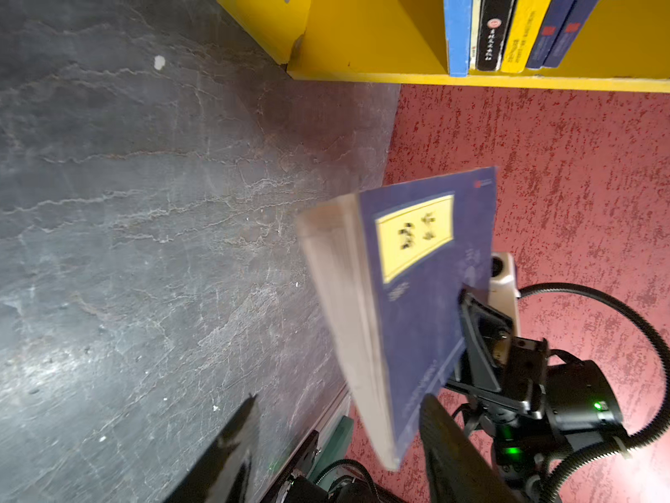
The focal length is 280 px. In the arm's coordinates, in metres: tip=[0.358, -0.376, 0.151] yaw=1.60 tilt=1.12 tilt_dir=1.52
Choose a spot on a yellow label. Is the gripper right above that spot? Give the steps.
Yellow label: pixel (415, 229)
Where the gripper would land: (92, 292)
Gap right in the picture ≈ 0.097 m
Gap up in the picture ≈ 0.020 m
Picture right, in the arm's axes = (cos(yaw), sin(yaw)) = (cos(1.60), sin(1.60)) = (-0.029, 1.000)
Picture up, in the arm's axes = (-sin(yaw), cos(yaw)) = (-1.000, -0.029)
Move = gap right * picture right + gap up * picture up = 0.097 * (-0.029, 1.000) + 0.020 * (-1.000, -0.029) = (-0.023, 0.096) m
Goal = tip + move = (0.358, -0.376) + (-0.023, 0.096) = (0.335, -0.280) m
Length of the move = sqrt((-0.023)^2 + 0.096^2) = 0.099 m
Lined up (within 0.02 m)? 0.099 >= 0.02, so no
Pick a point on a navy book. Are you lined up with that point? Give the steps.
Navy book: pixel (395, 243)
Where the gripper would land: (92, 292)
Gap right in the picture ≈ 0.076 m
Gap up in the picture ≈ 0.021 m
Picture right, in the arm's axes = (cos(yaw), sin(yaw)) = (cos(1.60), sin(1.60)) = (-0.029, 1.000)
Picture up, in the arm's axes = (-sin(yaw), cos(yaw)) = (-1.000, -0.029)
Move = gap right * picture right + gap up * picture up = 0.076 * (-0.029, 1.000) + 0.021 * (-1.000, -0.029) = (-0.023, 0.075) m
Goal = tip + move = (0.358, -0.376) + (-0.023, 0.075) = (0.335, -0.301) m
Length of the move = sqrt((-0.023)^2 + 0.075^2) = 0.078 m
Lined up (within 0.02 m)? 0.078 >= 0.02, so no
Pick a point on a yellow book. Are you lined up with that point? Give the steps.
Yellow book: pixel (524, 40)
Where the gripper would land: (92, 292)
Gap right in the picture ≈ 0.153 m
Gap up in the picture ≈ 0.105 m
Picture right, in the arm's axes = (cos(yaw), sin(yaw)) = (cos(1.60), sin(1.60)) = (-0.029, 1.000)
Picture up, in the arm's axes = (-sin(yaw), cos(yaw)) = (-1.000, -0.029)
Move = gap right * picture right + gap up * picture up = 0.153 * (-0.029, 1.000) + 0.105 * (-1.000, -0.029) = (-0.109, 0.150) m
Goal = tip + move = (0.358, -0.376) + (-0.109, 0.150) = (0.249, -0.226) m
Length of the move = sqrt((-0.109)^2 + 0.150^2) = 0.185 m
Lined up (within 0.02 m)? 0.185 >= 0.02, so no
